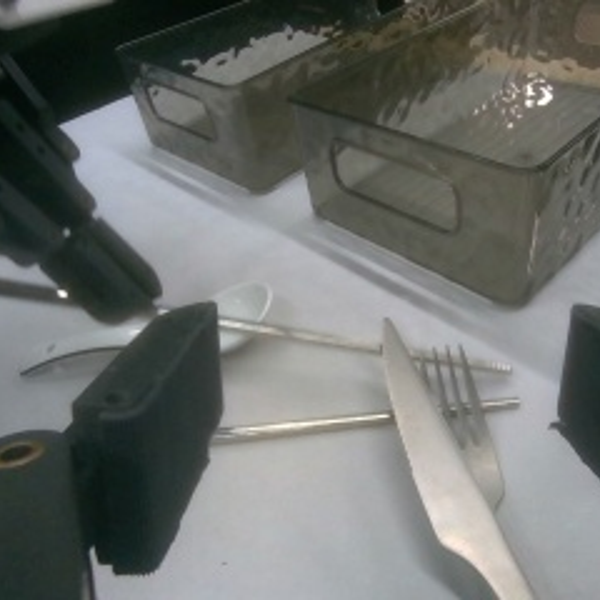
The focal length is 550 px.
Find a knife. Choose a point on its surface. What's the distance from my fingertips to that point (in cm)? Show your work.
Where the fingertips would meet: pixel (384, 332), depth ≈ 11.2 cm
Knife: pixel (466, 526), depth ≈ 17.2 cm
Forward = object depth − fingertip depth = 17.2 − 11.2 = 6.0 cm
Right of the fingertips ≈ 3.1 cm
Down from the fingertips ≈ 6.5 cm
Straight-line distance = √(forward² + right² + down²) = √(6.0² + 3.1² + 6.5²) = 9.4 cm
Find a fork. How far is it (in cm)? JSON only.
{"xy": [468, 426], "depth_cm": 21.8}
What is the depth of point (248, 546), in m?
0.19
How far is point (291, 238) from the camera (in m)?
0.33
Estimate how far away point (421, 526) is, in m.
0.19
